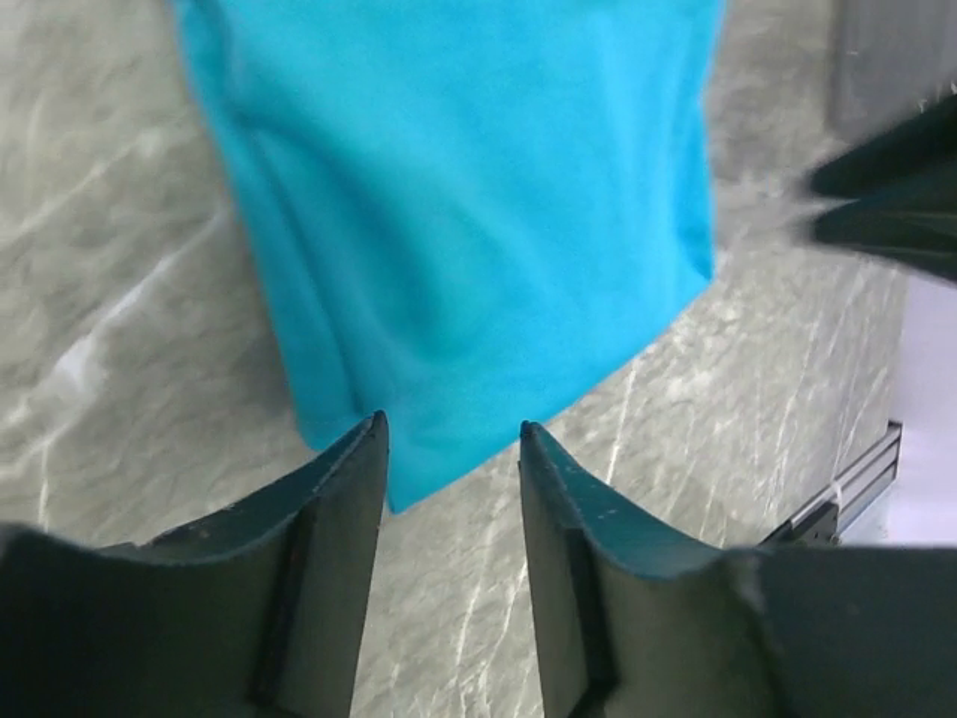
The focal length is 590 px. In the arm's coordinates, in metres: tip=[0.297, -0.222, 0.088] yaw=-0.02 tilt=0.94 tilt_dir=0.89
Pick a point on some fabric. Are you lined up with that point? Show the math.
Fabric: pixel (470, 178)
Where the gripper would land if lowered straight down: (333, 384)
Offset right in the picture ≈ 0.042 m
Offset up in the picture ≈ 0.069 m
Picture right, in the arm's axes = (cos(yaw), sin(yaw)) = (cos(-0.02), sin(-0.02)) = (1.000, -0.020)
Picture up, in the arm's axes = (-sin(yaw), cos(yaw)) = (0.020, 1.000)
Move = offset right × picture right + offset up × picture up = 0.042 × (1.000, -0.020) + 0.069 × (0.020, 1.000) = (0.043, 0.068) m
New position = tip + move = (0.297, -0.222) + (0.043, 0.068) = (0.340, -0.154) m
Length of the move = √(0.043² + 0.068²) = 0.080 m
Lined up (within 0.02 m)? 0.080 ≥ 0.02, so no
